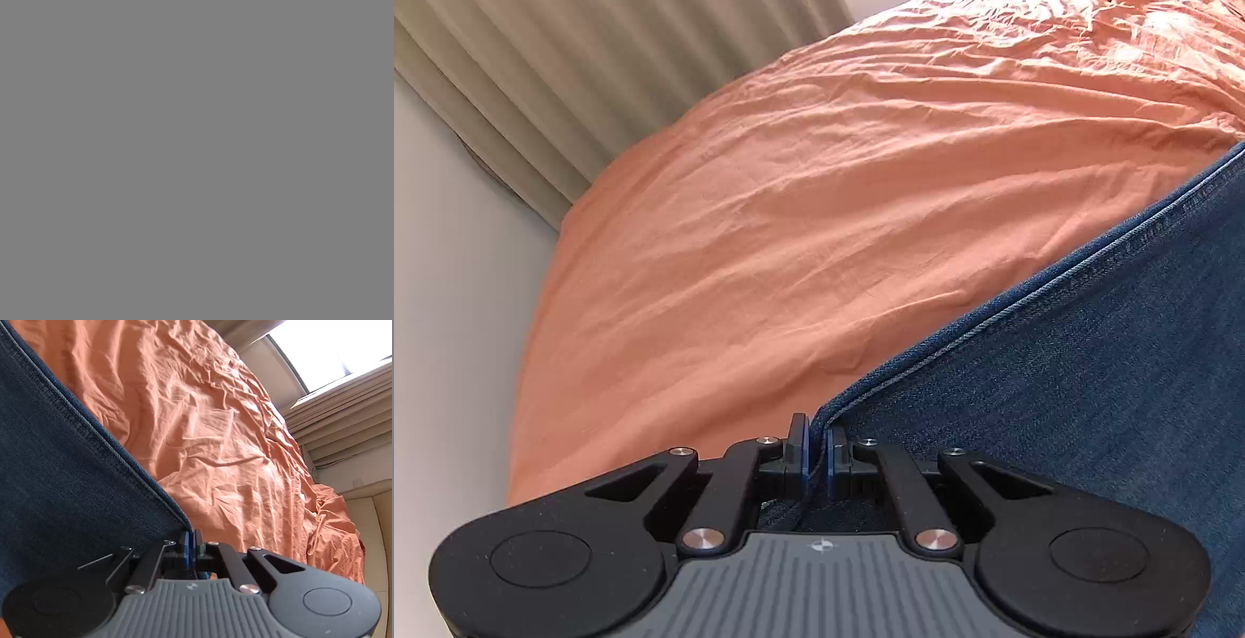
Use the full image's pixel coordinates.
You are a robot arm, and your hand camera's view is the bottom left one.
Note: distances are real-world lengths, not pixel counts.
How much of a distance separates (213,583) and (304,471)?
81.3cm

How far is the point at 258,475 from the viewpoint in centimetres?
42.7

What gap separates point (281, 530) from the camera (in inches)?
16.43

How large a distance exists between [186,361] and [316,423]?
124.0 cm

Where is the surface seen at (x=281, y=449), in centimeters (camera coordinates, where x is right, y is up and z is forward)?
(27.5, 9.7, 57.6)

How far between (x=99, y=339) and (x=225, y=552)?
13.65 inches

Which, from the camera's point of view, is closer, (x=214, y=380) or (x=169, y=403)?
(x=169, y=403)

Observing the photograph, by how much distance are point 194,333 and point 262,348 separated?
0.922m

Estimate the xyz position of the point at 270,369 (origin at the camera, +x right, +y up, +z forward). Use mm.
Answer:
(546, 818, 1189)

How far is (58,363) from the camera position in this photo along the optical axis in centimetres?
17.5

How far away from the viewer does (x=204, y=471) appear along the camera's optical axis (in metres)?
0.289

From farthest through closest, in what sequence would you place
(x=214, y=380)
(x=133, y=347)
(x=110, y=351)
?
(x=214, y=380) > (x=133, y=347) > (x=110, y=351)

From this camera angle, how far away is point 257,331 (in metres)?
0.940

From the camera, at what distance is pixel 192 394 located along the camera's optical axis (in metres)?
0.350

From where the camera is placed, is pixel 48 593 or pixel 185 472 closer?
pixel 48 593

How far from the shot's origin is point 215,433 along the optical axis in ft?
1.106

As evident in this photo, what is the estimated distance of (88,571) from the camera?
5.9 centimetres

